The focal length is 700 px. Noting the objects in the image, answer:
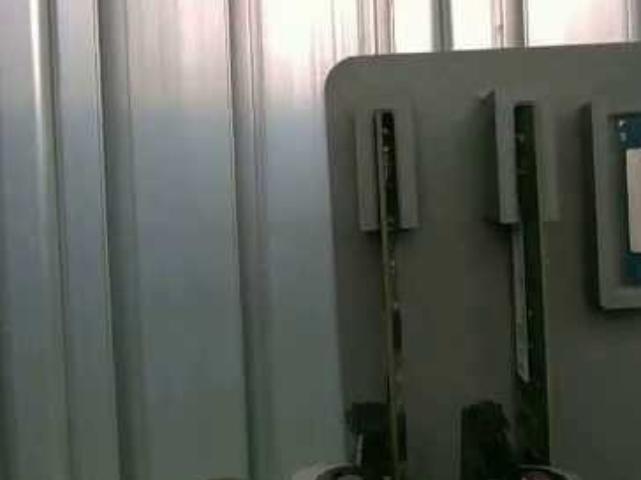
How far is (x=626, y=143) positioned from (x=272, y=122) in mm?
101

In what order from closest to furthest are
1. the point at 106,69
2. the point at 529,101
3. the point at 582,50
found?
1. the point at 529,101
2. the point at 582,50
3. the point at 106,69

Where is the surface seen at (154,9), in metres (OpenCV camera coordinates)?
(-0.050, -0.070, 0.210)

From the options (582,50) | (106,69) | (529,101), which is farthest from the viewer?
(106,69)

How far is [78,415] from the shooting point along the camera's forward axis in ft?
0.72

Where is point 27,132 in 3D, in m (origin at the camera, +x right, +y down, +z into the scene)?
(-0.088, -0.033, 0.215)

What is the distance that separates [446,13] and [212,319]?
116 millimetres

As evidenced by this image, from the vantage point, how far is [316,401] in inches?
8.31

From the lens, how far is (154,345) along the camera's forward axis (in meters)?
0.22

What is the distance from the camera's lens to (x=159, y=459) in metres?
0.22

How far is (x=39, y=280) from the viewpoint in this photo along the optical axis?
0.22 metres

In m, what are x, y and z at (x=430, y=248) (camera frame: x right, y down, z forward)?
(0.032, 0.002, 0.199)

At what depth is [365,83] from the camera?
0.20m

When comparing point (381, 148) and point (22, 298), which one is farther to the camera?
point (22, 298)

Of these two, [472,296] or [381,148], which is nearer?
[381,148]

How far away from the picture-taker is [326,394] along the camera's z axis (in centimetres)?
21.1

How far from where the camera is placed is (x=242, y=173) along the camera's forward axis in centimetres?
21.3

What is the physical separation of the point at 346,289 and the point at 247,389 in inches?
1.73

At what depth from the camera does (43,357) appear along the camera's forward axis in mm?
220

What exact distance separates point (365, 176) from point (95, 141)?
88mm

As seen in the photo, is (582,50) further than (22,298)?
No

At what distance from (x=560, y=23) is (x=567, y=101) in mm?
25

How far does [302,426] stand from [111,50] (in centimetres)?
12.8
